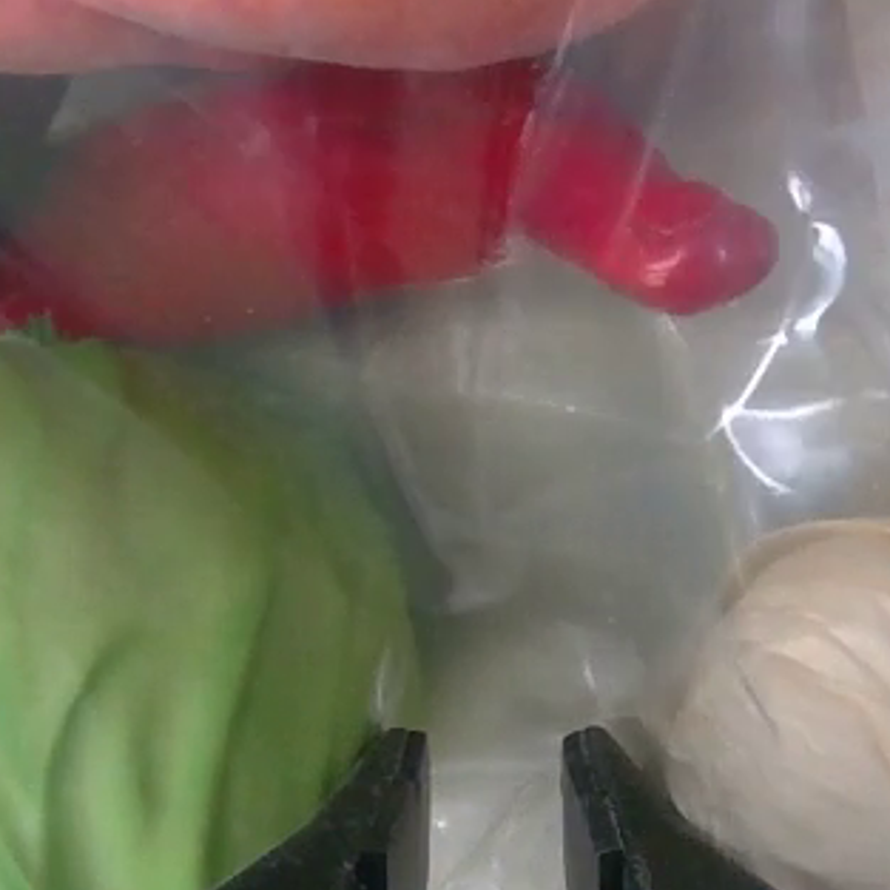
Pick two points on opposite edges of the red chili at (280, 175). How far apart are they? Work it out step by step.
Real span ≈ 2.5 cm
Endpoints: (275, 77), (289, 321)
Span in pixels = sqrt((289 - 275)^2 + (321 - 77)^2) = 244 px
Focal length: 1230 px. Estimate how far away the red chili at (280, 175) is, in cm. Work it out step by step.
Depth = focal length * real span / span in pixels = 1230 * 2.5 / 244 = 12.6 cm
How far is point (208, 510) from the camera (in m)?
0.124
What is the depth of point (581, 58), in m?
0.112
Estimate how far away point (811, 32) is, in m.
0.110
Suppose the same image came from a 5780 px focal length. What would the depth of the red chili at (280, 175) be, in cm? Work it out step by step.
Depth = focal length * real span / span in pixels = 5780 * 2.5 / 244 = 59.2 cm
